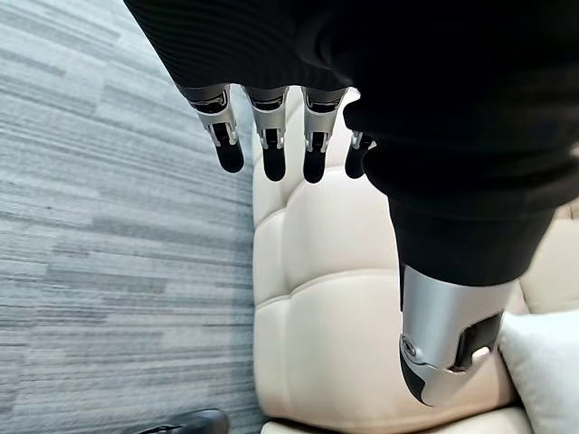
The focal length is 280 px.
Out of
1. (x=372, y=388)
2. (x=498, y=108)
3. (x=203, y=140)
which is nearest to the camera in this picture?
(x=498, y=108)

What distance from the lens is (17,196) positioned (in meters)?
0.543

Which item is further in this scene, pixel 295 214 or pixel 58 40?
pixel 58 40

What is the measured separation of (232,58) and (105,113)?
2.708ft

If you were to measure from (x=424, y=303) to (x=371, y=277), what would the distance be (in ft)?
1.168

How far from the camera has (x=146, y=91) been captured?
794 mm

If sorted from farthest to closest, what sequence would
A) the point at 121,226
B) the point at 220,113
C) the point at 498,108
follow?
1. the point at 121,226
2. the point at 220,113
3. the point at 498,108

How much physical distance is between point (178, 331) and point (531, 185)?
64.8 centimetres

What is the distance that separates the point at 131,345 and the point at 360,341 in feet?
1.434

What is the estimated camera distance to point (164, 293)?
23.79 inches

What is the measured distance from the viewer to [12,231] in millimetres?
516

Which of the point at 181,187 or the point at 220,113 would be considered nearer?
the point at 220,113

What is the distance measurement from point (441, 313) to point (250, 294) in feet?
2.212

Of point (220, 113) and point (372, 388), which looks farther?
point (372, 388)

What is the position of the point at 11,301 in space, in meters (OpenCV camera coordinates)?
(-0.484, 0.116, 0.475)

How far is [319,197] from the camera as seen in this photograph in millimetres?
476

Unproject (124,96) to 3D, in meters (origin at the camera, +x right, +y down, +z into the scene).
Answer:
(-0.458, -0.365, 0.754)

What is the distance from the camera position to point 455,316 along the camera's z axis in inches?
2.37

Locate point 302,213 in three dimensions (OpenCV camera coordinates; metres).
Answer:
(0.011, -0.034, 0.502)

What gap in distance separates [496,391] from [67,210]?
85.0 cm

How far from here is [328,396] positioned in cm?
37.2

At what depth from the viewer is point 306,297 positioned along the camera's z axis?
1.474ft

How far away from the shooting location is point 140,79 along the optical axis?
80.1 centimetres
